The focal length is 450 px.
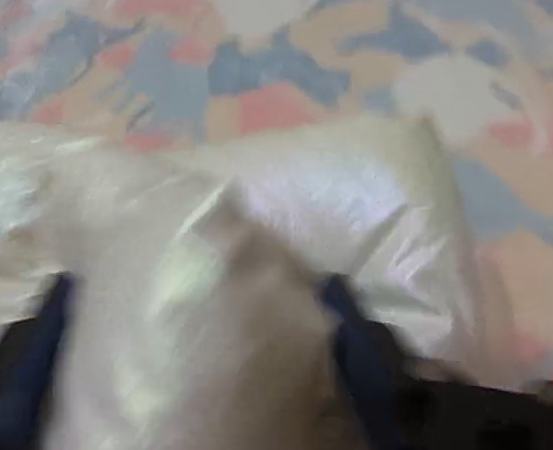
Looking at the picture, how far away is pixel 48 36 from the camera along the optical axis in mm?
496

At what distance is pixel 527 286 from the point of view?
0.215 meters

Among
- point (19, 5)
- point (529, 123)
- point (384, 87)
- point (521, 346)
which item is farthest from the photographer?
point (19, 5)

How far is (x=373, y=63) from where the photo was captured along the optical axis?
1.059 feet

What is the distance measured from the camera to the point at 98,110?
0.388 m

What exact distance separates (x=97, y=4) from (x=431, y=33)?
0.424 m

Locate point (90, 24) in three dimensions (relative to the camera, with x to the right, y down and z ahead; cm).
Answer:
(-22.5, -24.4, 47.9)

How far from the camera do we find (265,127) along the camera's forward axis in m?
0.322

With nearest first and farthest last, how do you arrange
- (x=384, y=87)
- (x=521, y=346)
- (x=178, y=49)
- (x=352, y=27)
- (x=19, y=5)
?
(x=521, y=346), (x=384, y=87), (x=352, y=27), (x=178, y=49), (x=19, y=5)

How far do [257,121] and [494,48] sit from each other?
0.193 m

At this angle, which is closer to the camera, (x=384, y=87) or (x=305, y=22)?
(x=384, y=87)

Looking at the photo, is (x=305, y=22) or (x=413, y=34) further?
(x=305, y=22)

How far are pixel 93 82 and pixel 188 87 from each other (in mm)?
124

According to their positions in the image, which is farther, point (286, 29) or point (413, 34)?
point (286, 29)

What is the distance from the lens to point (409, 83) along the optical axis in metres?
0.304

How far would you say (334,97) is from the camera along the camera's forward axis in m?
0.317

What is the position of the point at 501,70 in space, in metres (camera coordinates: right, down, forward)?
(0.167, -0.103, 0.284)

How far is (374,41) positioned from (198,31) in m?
0.178

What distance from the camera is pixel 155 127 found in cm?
35.6

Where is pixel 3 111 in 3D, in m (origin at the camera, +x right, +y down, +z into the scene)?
(-0.315, -0.126, 0.442)

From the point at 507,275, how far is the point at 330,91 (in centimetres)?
18.1

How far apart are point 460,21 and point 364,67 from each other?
0.310 ft

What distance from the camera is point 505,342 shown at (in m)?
0.207
